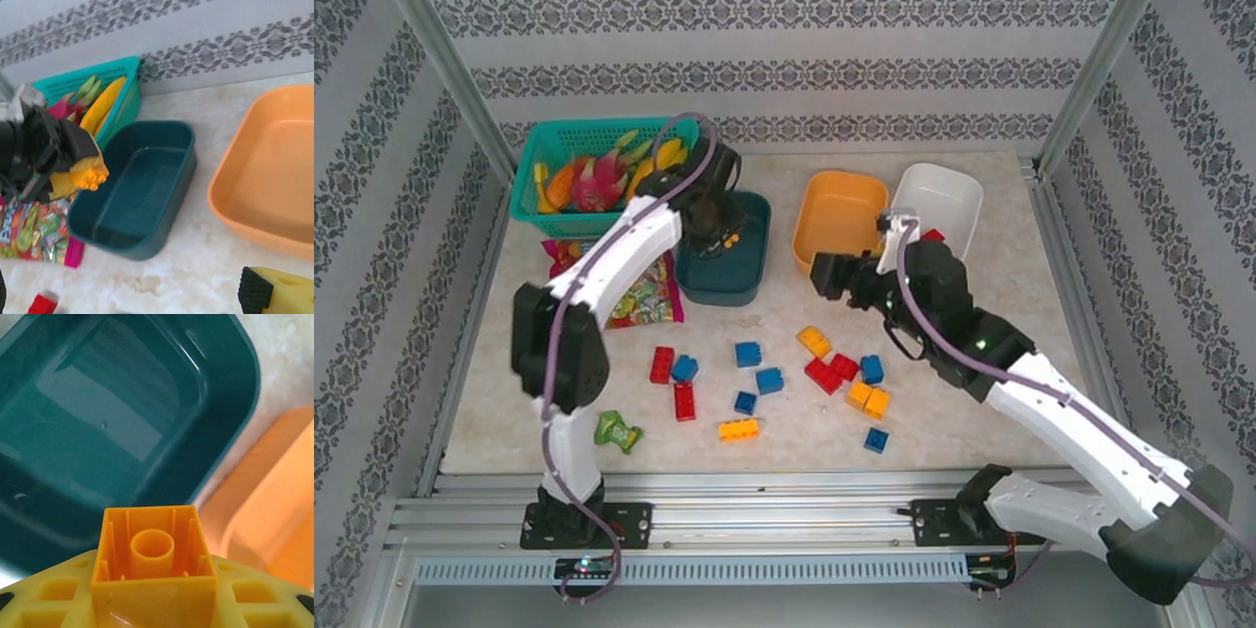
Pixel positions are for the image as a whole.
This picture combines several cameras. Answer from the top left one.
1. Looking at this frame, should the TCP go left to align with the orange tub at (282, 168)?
no
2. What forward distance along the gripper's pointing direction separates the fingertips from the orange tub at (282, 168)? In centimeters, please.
~30.1 centimeters
